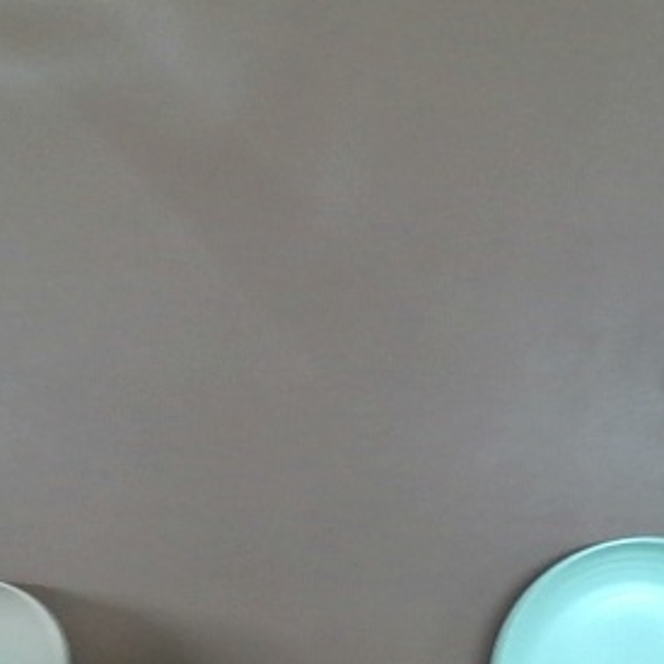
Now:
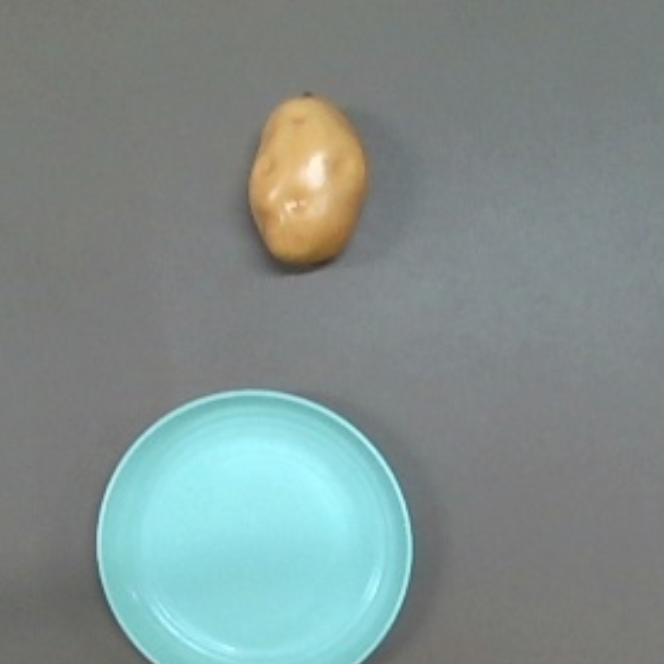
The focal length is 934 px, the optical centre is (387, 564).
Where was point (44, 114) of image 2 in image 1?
[518, 266]
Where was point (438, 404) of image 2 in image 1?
out of view
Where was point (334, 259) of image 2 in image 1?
out of view
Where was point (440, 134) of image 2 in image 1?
out of view
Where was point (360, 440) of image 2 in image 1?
out of view
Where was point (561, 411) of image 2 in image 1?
out of view
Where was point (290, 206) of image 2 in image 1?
out of view
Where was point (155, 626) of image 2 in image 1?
out of view
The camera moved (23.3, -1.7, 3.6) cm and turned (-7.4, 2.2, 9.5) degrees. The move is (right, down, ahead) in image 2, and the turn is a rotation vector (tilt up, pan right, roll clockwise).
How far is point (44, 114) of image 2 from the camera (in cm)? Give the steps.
In image 1: (518, 266)
Lens distortion: small
With the camera's turn undone = (518, 266) rotated by (7.4, -2.2, -9.5) degrees = (424, 113)
Shift in x = 424 - 44 = 380 px
Pixels from centre = 424 - 387 = 37 px
Depth = (focal length * move right - pixels from centre * move ahead) / shift = (934 * 23.3 - 37 * 3.6) / 380 = (21762.2 - 133.2) / 380 = 21629 / 380 = 56.9 cm
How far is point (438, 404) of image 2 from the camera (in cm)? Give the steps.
In image 1: out of view, so can't triangulate
Depth by eye ≈ 59.7 cm
